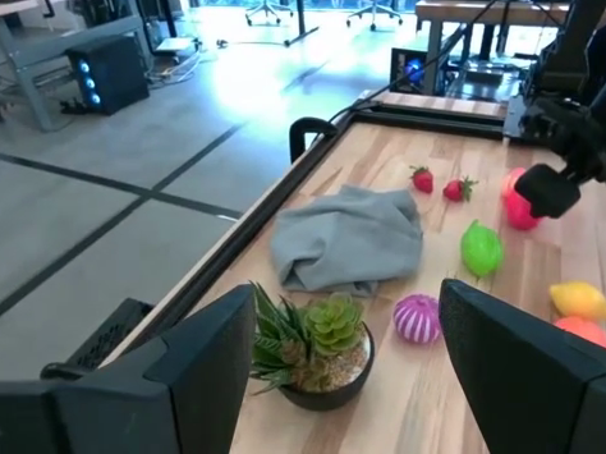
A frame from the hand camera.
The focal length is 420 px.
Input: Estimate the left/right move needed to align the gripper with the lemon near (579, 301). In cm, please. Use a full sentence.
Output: Measured left/right from the fingertips, the lemon near (579, 301) sits 27.7 centimeters right.
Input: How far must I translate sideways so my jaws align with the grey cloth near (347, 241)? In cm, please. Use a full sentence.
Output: Lining my fingers up with the grey cloth takes a sideways move of 3.7 centimeters right.
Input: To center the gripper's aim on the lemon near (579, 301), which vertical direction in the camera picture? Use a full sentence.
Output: To aim directly at the lemon near (579, 301), the end effector must shift, in its own camera frame, down.
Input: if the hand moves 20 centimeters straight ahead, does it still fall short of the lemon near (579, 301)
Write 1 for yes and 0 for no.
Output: 1
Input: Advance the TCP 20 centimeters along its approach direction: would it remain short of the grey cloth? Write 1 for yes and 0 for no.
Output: 1
